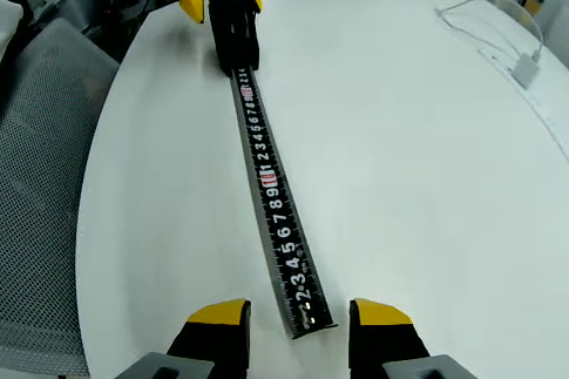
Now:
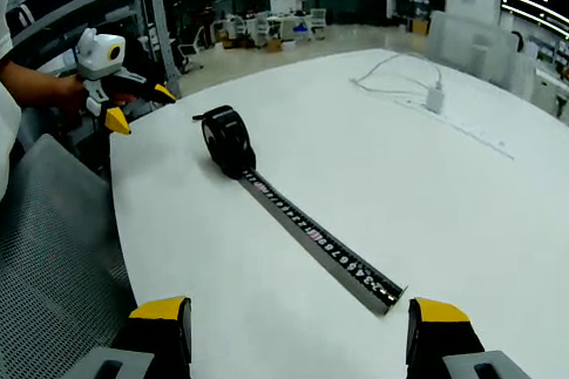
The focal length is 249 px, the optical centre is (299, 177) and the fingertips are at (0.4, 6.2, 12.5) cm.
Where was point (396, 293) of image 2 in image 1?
[320, 319]
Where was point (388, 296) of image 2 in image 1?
[309, 318]
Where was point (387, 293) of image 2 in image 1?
[310, 313]
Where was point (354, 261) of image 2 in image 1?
[296, 241]
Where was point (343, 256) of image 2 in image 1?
[285, 226]
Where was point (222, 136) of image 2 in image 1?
[221, 22]
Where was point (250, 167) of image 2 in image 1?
[250, 65]
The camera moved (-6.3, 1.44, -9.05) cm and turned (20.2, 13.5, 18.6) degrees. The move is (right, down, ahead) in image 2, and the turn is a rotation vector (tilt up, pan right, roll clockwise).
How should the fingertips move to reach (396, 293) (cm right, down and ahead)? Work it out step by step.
Match in image 1: (320, 319)
Lens distortion: large, but it has little effect on this depth
Corrected for the turn = (320, 319) rotated by (-20.2, -13.5, -18.6) degrees = (334, 456)
Parallax in y = 456 − 293 = 163 px
Pixels from centre = 456 − 177 = 279 px
Depth = (focal length × move down − pixels from centre × move ahead) / parallax = (249 × 1.44 − 279 × (-9.05)) / 163 = (358.56 − (-2524.95)) / 163 = 2883.51 / 163 = 17.7 cm
Right of the camera ≈ 7.9 cm
Down from the camera ≈ 9.5 cm
From the fingertips = (right, down, depth) − fingertips = (7.9, 9.5, 17.7) − (0.4, 6.2, 12.5) = (7.5, 3.3, 5.2) cm
If I closed now, would that point be between the fingertips? no
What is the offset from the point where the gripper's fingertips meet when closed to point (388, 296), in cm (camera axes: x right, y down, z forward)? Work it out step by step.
Match in image 1: (309, 318)
Lens distortion: large, but it has little effect on this depth
Corrected for the turn = (309, 318) rotated by (-20.2, -13.5, -18.6) degrees = (321, 463)
Parallax in y = 463 − 296 = 167 px
Pixels from centre = 463 − 177 = 286 px
Depth = (focal length × move down − pixels from centre × move ahead) / parallax = (249 × 1.44 − 286 × (-9.05)) / 167 = (358.56 − (-2588.3)) / 167 = 2946.86 / 167 = 17.6 cm
Right of the camera ≈ 7.3 cm
Down from the camera ≈ 9.6 cm
From the fingertips = (right, down, depth) − fingertips = (7.3, 9.6, 17.6) − (0.4, 6.2, 12.5) = (6.9, 3.4, 5.1) cm
If I closed now, would that point be between the fingertips? no
